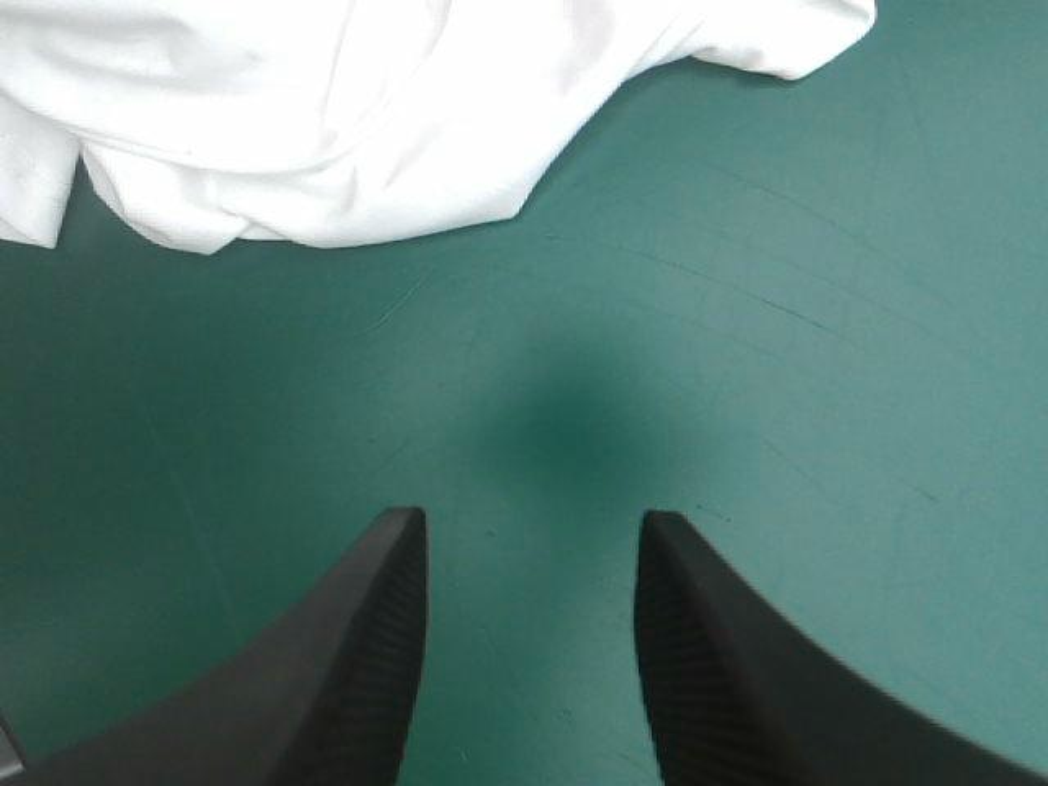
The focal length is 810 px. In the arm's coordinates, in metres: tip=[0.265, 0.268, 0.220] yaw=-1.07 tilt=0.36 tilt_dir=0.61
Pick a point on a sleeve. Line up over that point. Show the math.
Sleeve: pixel (783, 40)
Spot straight below the gripper: (541, 457)
Offset right in the picture ≈ 0.069 m
Offset up in the picture ≈ 0.129 m
Picture right, in the arm's axes = (cos(yaw), sin(yaw)) = (cos(-1.07), sin(-1.07)) = (0.480, -0.877)
Picture up, in the arm's axes = (-sin(yaw), cos(yaw)) = (0.877, 0.480)
Move = offset right × picture right + offset up × picture up = 0.069 × (0.480, -0.877) + 0.129 × (0.877, 0.480) = (0.146, 0.001) m
New position = tip + move = (0.265, 0.268) + (0.146, 0.001) = (0.411, 0.269) m
Distance to move = √(0.146² + 0.001²) = 0.146 m
Lined up before the move (within 0.02 m)? 0.146 ≥ 0.02, so no
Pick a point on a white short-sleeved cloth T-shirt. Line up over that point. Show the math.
White short-sleeved cloth T-shirt: pixel (318, 121)
Spot straight below the gripper: (541, 457)
Offset right in the picture ≈ -0.071 m
Offset up in the picture ≈ 0.102 m
Picture right, in the arm's axes = (cos(yaw), sin(yaw)) = (cos(-1.07), sin(-1.07)) = (0.480, -0.877)
Picture up, in the arm's axes = (-sin(yaw), cos(yaw)) = (0.877, 0.480)
Move = offset right × picture right + offset up × picture up = -0.071 × (0.480, -0.877) + 0.102 × (0.877, 0.480) = (0.055, 0.111) m
New position = tip + move = (0.265, 0.268) + (0.055, 0.111) = (0.320, 0.379) m
Distance to move = √(0.055² + 0.111²) = 0.124 m
Lined up before the move (within 0.02 m)? 0.124 ≥ 0.02, so no
